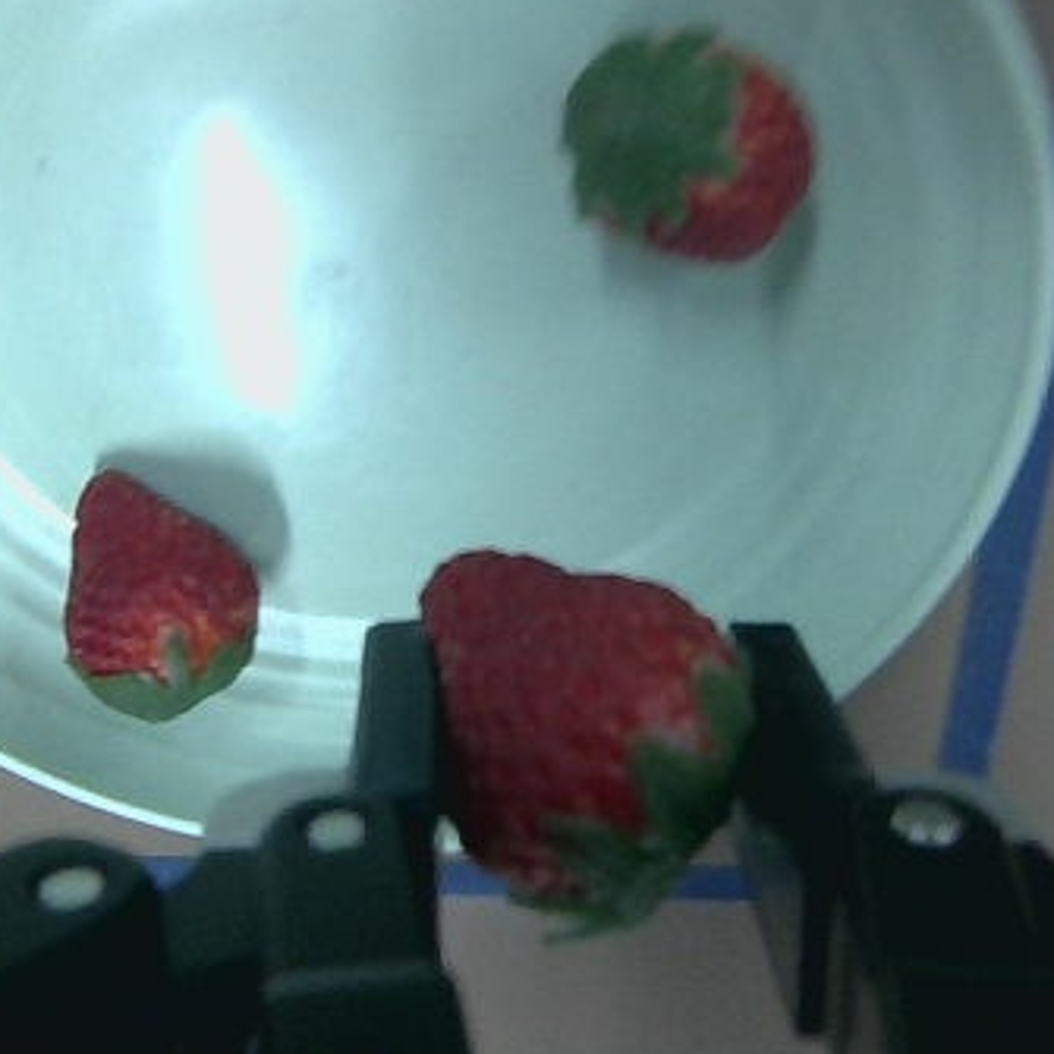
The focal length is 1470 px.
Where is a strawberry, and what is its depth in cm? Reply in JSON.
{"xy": [596, 693], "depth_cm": 13.6}
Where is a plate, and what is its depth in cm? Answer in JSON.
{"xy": [99, 29], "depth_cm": 20.3}
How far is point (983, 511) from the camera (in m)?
0.21
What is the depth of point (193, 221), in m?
0.22
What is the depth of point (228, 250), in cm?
21.9
